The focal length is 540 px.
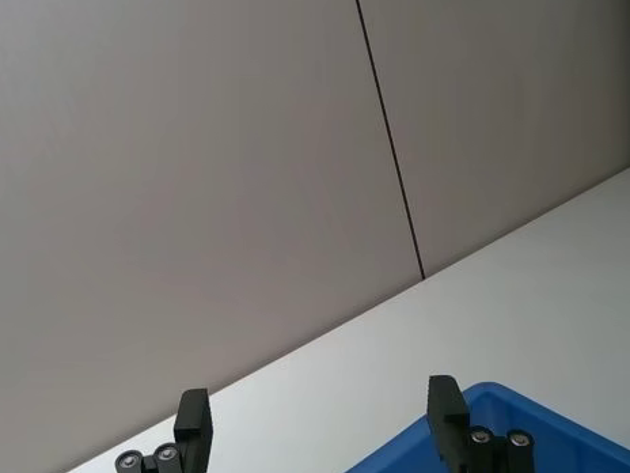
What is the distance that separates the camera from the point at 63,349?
1.570 feet

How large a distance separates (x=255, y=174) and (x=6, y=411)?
1.035 feet

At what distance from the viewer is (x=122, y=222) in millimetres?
487

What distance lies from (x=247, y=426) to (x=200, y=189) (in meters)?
0.227

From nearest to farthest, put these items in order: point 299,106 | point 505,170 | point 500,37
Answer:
point 299,106, point 500,37, point 505,170

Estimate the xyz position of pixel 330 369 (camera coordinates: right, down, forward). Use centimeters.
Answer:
(1.5, 13.2, 54.3)

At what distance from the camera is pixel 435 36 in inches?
24.19

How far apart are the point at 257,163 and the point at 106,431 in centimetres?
30.0

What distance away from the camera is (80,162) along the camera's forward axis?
46.1 cm

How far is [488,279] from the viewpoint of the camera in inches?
24.68

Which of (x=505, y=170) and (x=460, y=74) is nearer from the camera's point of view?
(x=460, y=74)

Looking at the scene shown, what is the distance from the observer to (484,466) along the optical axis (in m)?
0.154

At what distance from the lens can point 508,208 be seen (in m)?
0.722

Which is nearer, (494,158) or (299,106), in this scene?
(299,106)

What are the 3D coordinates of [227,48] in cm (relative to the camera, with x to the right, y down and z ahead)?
(-8.5, -18.1, 50.6)

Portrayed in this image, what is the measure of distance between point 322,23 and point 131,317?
0.352m

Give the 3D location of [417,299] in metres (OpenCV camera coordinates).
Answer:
(0.118, 0.072, 0.627)

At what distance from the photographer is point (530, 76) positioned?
691 millimetres

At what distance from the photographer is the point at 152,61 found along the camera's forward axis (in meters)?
0.476

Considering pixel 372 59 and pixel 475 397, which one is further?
pixel 372 59

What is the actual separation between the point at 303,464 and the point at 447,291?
27.8 cm

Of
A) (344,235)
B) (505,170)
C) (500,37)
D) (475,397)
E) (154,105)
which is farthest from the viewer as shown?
(505,170)

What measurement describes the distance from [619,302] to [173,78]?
47.2 centimetres
